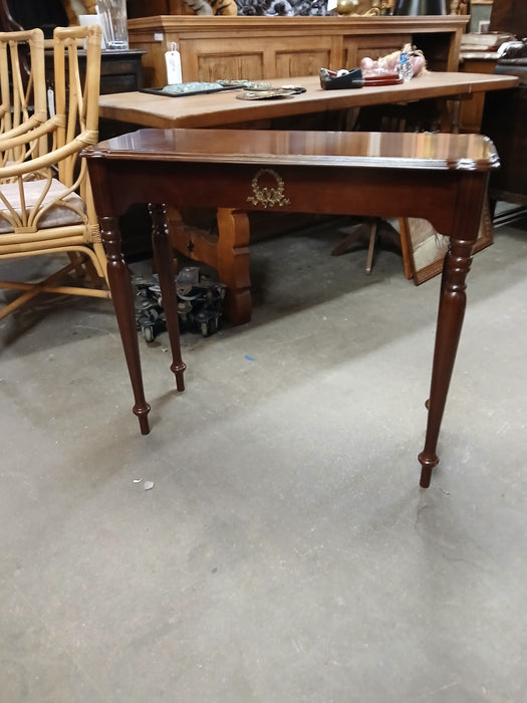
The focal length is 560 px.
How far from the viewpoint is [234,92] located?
2.16 metres

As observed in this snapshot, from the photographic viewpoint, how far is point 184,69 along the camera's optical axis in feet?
7.73

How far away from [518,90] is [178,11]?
1732 mm

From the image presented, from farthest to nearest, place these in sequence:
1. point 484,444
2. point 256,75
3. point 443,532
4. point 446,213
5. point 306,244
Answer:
point 306,244 > point 256,75 > point 484,444 > point 443,532 > point 446,213

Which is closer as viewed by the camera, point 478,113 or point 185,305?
point 185,305

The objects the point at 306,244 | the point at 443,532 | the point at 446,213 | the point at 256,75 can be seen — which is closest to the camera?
the point at 446,213

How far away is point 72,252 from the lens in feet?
7.95

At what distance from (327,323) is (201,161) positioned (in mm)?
1141

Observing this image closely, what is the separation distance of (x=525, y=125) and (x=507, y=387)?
1784 mm

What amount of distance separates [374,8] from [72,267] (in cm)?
232

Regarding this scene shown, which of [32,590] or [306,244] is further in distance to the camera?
[306,244]

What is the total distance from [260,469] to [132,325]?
50 cm

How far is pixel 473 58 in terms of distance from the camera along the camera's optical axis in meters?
3.81

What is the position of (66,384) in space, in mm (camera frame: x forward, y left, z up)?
(1846, 644, -107)

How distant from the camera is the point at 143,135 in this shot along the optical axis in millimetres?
1439

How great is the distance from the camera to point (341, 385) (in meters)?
1.81

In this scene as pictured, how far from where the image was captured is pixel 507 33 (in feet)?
13.2

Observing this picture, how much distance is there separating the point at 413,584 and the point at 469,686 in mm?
213

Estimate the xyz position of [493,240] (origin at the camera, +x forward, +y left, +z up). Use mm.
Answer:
(3045, -1241, 599)

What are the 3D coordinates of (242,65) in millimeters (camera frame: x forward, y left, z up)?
(2516, 94, 1274)

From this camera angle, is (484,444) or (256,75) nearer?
(484,444)

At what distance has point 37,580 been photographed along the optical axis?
1.19m

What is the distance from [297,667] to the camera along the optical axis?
1.02 meters
